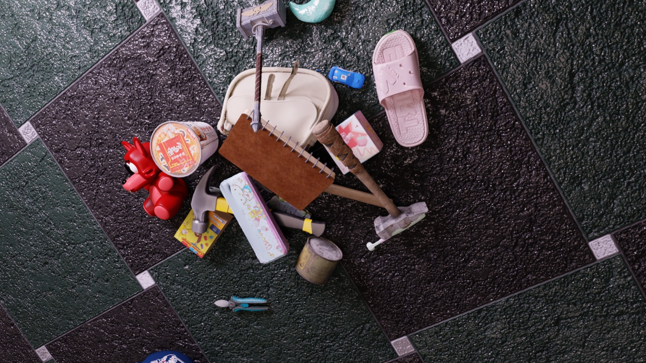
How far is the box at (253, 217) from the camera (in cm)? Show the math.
Opposite edges: (231, 176), (277, 259)
Actual size ~ 21.3 cm
Size in pixels = sqrt((277 - 231)**2 + (259 - 176)**2) = 95 px
Focal length ~ 460 px
Depth = focal length * actual size / size in pixels = 460 * 21.3 / 95 = 103.1 cm
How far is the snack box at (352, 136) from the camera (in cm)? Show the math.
Opposite edges: (330, 156), (372, 128)
Actual size ~ 10.7 cm
Size in pixels = sqrt((372 - 330)**2 + (156 - 128)**2) = 50 px
Depth = focal length * actual size / size in pixels = 460 * 10.7 / 50 = 98.4 cm
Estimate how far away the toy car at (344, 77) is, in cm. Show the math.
Opposite edges: (328, 72), (364, 83)
Actual size ~ 7.6 cm
Size in pixels = sqrt((364 - 328)**2 + (83 - 72)**2) = 38 px
Depth = focal length * actual size / size in pixels = 460 * 7.6 / 38 = 92.0 cm
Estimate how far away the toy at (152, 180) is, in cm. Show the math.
Opposite edges: (121, 142), (180, 207)
Actual size ~ 20.8 cm
Size in pixels = sqrt((180 - 121)**2 + (207 - 142)**2) = 88 px
Depth = focal length * actual size / size in pixels = 460 * 20.8 / 88 = 108.7 cm
